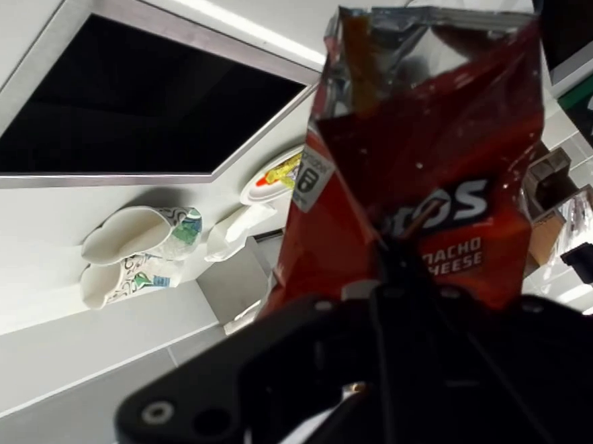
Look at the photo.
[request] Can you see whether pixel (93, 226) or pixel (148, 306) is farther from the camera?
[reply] pixel (148, 306)
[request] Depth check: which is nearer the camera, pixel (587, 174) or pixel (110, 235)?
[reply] pixel (110, 235)
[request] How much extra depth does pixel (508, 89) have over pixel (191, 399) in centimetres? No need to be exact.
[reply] 5
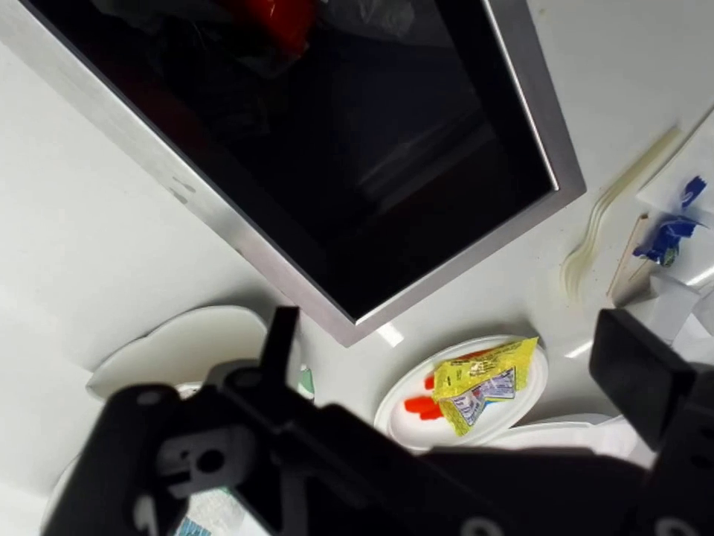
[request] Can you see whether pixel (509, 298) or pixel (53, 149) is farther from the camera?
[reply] pixel (509, 298)
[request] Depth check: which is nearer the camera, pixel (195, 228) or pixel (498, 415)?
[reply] pixel (195, 228)
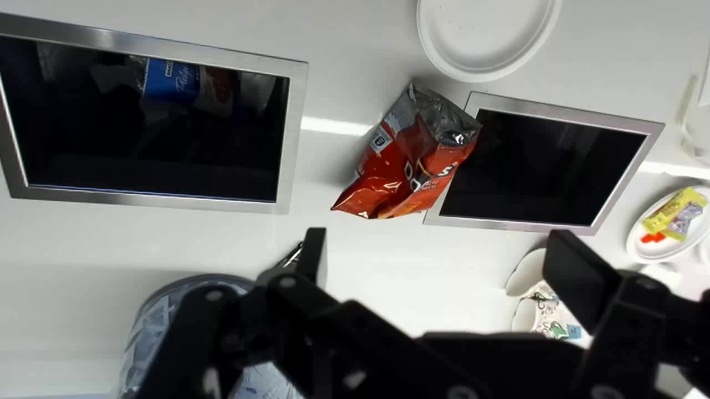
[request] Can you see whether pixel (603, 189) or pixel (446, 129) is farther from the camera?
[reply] pixel (603, 189)
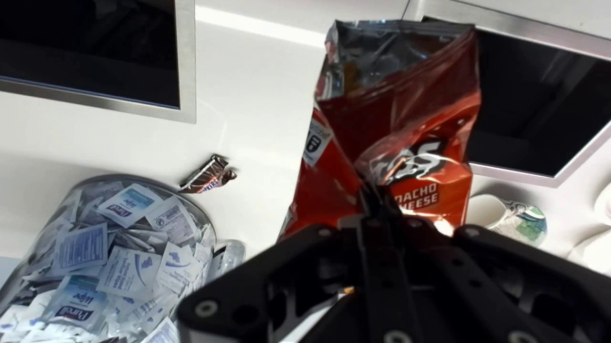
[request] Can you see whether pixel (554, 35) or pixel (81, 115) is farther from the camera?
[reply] pixel (81, 115)
